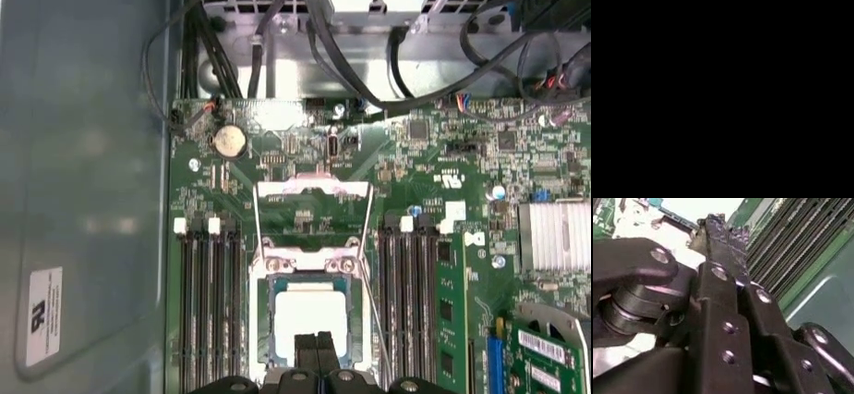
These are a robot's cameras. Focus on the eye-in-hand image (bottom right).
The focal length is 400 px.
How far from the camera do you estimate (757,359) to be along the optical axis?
0.351 ft

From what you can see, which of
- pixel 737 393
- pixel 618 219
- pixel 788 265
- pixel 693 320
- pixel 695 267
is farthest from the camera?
pixel 788 265

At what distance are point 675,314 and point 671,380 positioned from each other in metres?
0.038

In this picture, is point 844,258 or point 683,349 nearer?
point 683,349

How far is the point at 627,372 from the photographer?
0.075m

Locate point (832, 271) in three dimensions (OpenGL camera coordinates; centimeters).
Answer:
(6.4, 1.5, -24.4)

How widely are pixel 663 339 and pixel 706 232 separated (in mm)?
54

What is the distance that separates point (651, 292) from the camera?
107 millimetres

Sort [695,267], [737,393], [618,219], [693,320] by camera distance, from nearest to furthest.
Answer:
[737,393], [693,320], [695,267], [618,219]

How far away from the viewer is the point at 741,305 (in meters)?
0.123

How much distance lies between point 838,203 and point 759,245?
0.158 ft

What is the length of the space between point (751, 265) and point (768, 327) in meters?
0.137

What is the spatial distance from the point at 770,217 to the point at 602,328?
14.4 centimetres

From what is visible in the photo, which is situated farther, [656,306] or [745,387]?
[656,306]

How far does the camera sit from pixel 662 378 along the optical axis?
0.078m

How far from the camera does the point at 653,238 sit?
0.226 m

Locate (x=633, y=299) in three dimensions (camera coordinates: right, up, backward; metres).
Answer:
(-0.024, -0.001, -0.106)

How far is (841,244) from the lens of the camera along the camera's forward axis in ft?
0.785

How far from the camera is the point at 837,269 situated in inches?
9.47

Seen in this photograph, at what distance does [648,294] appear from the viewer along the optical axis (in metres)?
0.106

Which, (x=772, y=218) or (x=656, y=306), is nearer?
(x=656, y=306)

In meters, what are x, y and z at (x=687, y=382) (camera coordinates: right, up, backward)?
(-0.007, -0.016, -0.077)

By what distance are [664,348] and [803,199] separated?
0.154 metres
